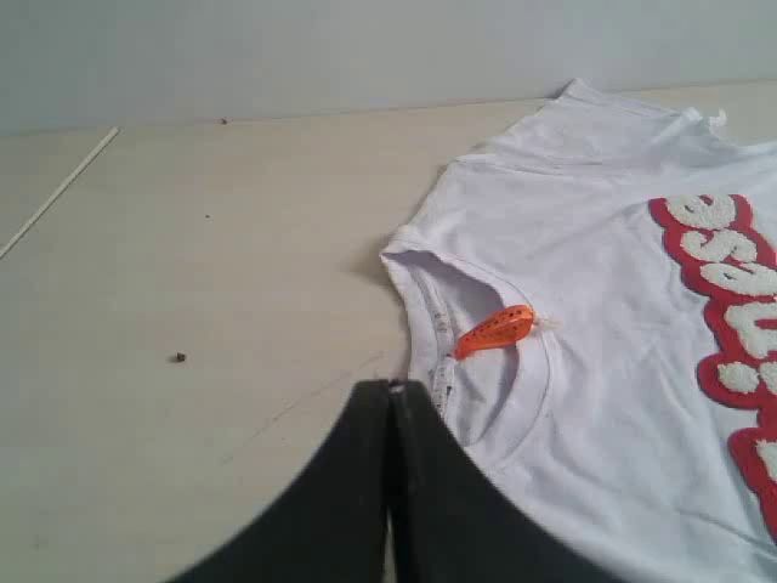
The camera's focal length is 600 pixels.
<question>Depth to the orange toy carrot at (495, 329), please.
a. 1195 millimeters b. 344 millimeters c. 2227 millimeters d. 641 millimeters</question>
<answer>b</answer>
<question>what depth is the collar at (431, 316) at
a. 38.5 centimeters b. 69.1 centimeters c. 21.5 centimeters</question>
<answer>a</answer>
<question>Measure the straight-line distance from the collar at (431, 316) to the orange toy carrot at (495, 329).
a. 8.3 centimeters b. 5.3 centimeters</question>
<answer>b</answer>
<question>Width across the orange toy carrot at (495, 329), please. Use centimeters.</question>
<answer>1.9 centimeters</answer>
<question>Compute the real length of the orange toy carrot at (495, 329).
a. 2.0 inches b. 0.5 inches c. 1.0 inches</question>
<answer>a</answer>
